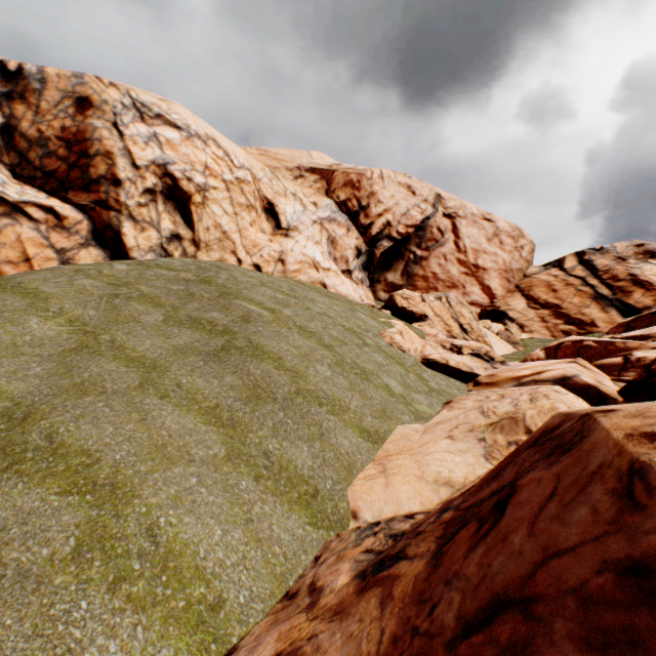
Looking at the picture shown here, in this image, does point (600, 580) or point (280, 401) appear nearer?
point (600, 580)

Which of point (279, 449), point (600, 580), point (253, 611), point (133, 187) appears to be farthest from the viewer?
point (133, 187)

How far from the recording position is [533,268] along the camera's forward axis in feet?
134

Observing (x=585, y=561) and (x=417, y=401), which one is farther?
(x=417, y=401)

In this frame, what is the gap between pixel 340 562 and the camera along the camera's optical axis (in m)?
5.16

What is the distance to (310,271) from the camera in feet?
93.1

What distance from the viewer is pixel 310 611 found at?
4.08m

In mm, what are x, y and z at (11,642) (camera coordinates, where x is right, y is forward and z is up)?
(-3451, 3580, -3429)

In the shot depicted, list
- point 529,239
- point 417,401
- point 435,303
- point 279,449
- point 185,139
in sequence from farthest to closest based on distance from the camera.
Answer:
point 529,239
point 435,303
point 185,139
point 417,401
point 279,449

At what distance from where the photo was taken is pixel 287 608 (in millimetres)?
4703

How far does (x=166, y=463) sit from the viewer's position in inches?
255

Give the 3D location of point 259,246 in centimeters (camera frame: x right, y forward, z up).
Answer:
(-549, 2644, 657)

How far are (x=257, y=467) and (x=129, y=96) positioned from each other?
23.8m

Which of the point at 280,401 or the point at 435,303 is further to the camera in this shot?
the point at 435,303

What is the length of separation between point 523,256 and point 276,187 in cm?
3098

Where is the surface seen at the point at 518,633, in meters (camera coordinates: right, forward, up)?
(1.01, 1.75, -1.63)

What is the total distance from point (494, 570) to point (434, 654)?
26.9 inches

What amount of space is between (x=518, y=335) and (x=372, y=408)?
92.9ft

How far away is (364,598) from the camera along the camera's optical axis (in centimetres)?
362

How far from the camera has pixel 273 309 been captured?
15.1 meters

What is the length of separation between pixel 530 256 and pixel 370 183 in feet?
76.4

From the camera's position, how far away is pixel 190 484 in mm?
6211

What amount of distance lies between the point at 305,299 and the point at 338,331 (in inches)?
146
